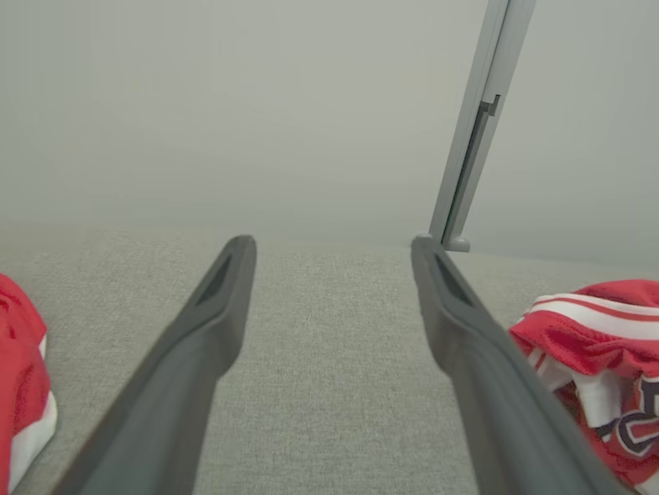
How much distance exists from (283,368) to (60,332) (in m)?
0.15

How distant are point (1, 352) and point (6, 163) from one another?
615 mm

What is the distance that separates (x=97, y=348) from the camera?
10.90 inches

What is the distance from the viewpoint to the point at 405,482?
8.56 inches

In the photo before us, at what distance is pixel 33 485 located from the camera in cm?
20.0

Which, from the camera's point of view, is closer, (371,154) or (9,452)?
(9,452)

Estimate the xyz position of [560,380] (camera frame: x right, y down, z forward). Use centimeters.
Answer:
(13.8, 7.9, 24.5)

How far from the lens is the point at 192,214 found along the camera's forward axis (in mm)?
739

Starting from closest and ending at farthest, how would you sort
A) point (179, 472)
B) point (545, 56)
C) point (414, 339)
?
point (179, 472), point (414, 339), point (545, 56)

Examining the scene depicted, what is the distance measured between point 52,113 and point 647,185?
1.02 meters

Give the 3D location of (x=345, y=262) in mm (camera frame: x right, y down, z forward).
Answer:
(15, 15, 411)

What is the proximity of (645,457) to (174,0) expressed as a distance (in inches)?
27.67

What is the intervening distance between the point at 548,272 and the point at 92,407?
1.386 ft

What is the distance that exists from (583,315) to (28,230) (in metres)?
0.49

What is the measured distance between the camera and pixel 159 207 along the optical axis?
2.395 ft

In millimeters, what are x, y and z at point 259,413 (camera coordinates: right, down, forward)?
(-40, 95, 245)

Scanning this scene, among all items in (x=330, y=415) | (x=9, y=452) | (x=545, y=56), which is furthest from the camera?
(x=545, y=56)

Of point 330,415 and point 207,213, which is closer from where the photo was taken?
point 330,415

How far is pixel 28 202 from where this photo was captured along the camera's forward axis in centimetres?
72.6

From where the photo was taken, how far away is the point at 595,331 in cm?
21.5

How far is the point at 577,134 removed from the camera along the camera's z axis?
0.67m

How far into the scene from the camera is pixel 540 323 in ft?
0.74
